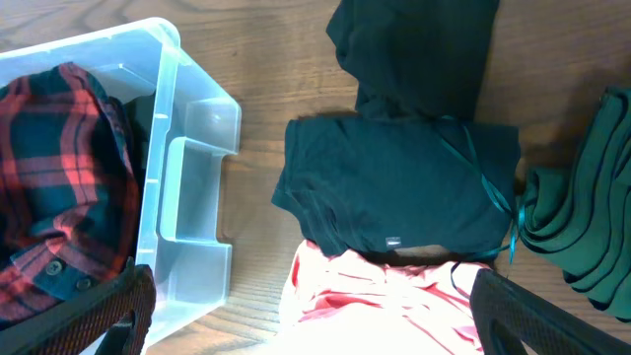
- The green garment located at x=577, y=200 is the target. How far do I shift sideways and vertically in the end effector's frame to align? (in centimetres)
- 17.9 cm to the right / 3.3 cm down
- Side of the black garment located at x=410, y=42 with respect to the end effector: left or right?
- right
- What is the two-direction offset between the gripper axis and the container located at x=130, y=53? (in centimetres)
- 15.8 cm to the left / 5.4 cm up
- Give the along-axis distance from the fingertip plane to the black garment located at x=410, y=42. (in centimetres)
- 21.2 cm
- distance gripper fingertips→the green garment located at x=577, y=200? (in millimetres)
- 217 mm
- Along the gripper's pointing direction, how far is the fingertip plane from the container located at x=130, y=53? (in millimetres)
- 218 mm
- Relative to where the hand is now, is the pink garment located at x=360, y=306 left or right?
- right
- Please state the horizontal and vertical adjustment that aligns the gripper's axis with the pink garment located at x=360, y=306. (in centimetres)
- 3.8 cm to the right / 13.5 cm down
